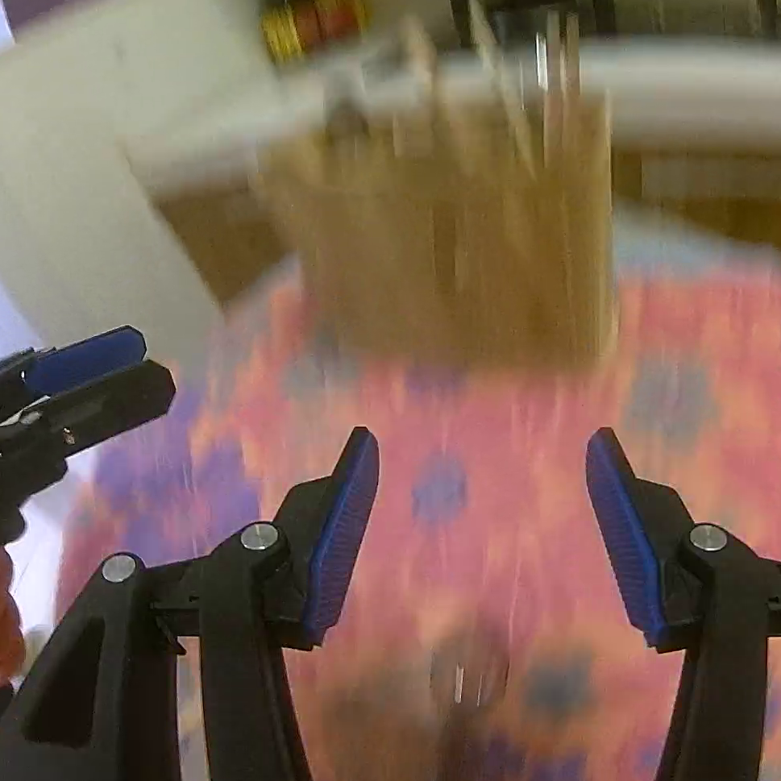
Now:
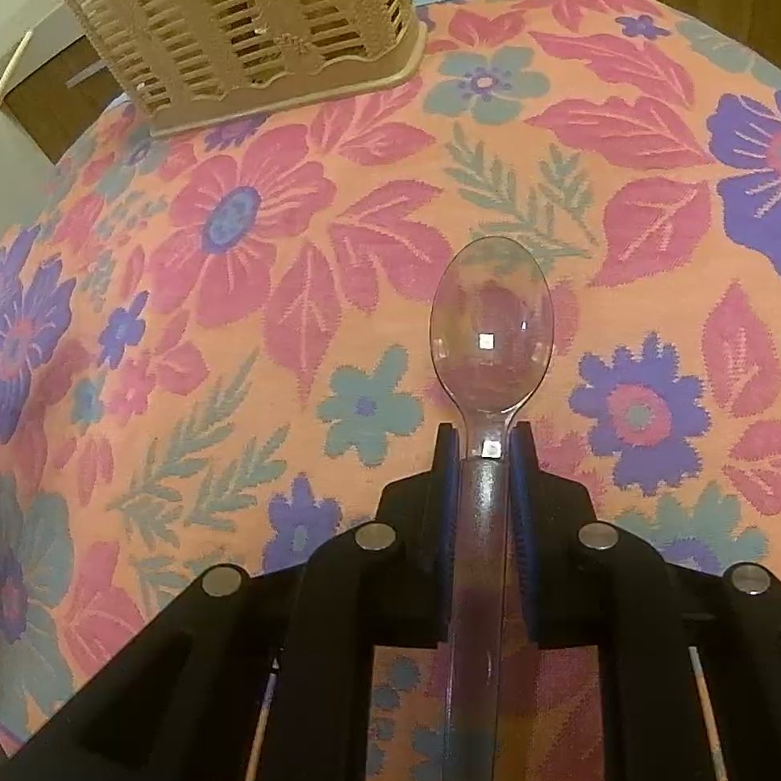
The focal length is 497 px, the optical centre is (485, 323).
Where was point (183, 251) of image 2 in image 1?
[390, 507]
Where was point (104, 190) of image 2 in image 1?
[287, 387]
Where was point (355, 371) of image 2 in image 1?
[553, 661]
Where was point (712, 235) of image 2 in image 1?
out of view
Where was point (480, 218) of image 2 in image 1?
hidden
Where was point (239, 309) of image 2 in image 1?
[453, 586]
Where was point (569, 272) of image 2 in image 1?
hidden
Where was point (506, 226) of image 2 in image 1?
hidden
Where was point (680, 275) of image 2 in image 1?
out of view
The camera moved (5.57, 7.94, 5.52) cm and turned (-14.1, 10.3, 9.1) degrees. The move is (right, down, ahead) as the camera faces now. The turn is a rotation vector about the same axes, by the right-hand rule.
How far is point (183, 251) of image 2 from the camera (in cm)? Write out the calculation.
Same point in image 1: (390, 507)
Lens distortion: too large to triangulate
Depth by eye ~ 19.7 cm
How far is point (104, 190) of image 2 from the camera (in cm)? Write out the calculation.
Same point in image 1: (287, 387)
Lens distortion: too large to triangulate
Depth by eye ~ 24.1 cm
